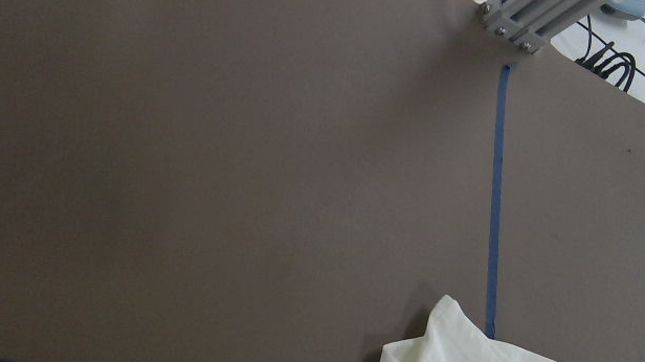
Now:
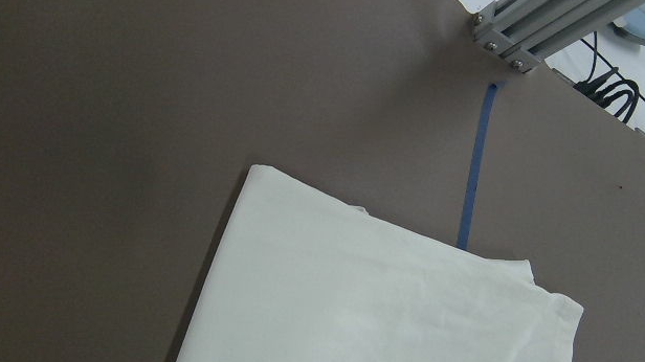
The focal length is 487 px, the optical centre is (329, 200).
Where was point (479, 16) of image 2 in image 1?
[486, 5]
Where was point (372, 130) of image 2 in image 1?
[405, 116]
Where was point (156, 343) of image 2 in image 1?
[248, 320]
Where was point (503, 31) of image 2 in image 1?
[511, 17]
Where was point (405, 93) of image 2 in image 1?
[430, 81]
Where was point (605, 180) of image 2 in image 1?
[615, 146]
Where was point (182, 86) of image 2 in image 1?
[239, 90]
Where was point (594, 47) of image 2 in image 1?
[588, 27]
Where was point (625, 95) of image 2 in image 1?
[622, 67]
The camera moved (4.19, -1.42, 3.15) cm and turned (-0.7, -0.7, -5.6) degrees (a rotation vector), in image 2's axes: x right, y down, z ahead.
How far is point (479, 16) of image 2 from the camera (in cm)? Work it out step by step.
Same point in image 1: (486, 5)
Lens distortion: small
Without the rotation = (486, 5) rotated by (0.7, 0.7, 5.6) degrees = (512, 14)
Shift in x = 512 − 479 = 33 px
Pixels from centre = 512 − 329 = 183 px
Depth = (focal length × move right − pixels from centre × move ahead) ÷ shift = (487 × 4.19 − 183 × 3.15) ÷ 33 = (2040.53 − 576.45) ÷ 33 = 1464.08 ÷ 33 = 44.4 cm
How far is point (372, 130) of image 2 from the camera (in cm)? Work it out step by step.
Same point in image 1: (405, 116)
Lens distortion: small
Without the rotation = (405, 116) rotated by (0.7, 0.7, 5.6) degrees = (419, 118)
Shift in x = 419 − 372 = 47 px
Pixels from centre = 419 − 329 = 90 px
Depth = (focal length × move right − pixels from centre × move ahead) ÷ shift = (487 × 4.19 − 90 × 3.15) ÷ 47 = (2040.53 − 283.5) ÷ 47 = 1757.03 ÷ 47 = 37.4 cm
